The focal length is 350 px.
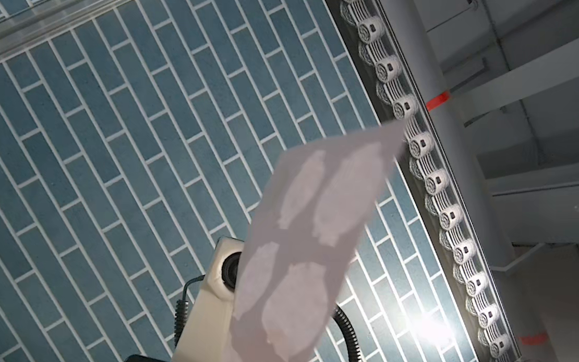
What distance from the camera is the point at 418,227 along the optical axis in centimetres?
79.7

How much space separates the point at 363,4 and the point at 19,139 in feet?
2.244

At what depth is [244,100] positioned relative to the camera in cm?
69.6

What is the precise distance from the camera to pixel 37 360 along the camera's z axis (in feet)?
1.655

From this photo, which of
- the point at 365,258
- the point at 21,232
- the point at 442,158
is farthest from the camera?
the point at 442,158

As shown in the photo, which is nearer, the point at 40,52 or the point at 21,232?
the point at 21,232

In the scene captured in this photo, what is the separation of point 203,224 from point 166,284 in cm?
12.4

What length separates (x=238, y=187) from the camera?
2.193 ft

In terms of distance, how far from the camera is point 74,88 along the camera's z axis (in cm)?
58.9

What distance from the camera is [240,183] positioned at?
2.200 feet

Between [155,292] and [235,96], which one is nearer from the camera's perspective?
[155,292]

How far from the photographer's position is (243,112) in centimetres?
69.3

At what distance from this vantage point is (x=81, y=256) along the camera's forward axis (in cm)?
55.4

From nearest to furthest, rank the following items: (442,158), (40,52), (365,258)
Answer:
(40,52) → (365,258) → (442,158)

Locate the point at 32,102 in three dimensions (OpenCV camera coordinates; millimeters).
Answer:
(-429, -121, 562)

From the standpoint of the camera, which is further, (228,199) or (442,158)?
(442,158)

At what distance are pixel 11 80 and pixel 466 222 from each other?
90.8 centimetres

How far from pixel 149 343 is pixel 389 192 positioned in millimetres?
559

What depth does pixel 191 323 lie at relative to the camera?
177mm

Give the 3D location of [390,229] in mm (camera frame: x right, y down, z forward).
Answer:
(208, 104, 771)

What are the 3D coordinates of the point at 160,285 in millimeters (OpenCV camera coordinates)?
(-236, 177, 592)

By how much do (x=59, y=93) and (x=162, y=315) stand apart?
399mm

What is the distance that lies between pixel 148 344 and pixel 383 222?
52.2cm
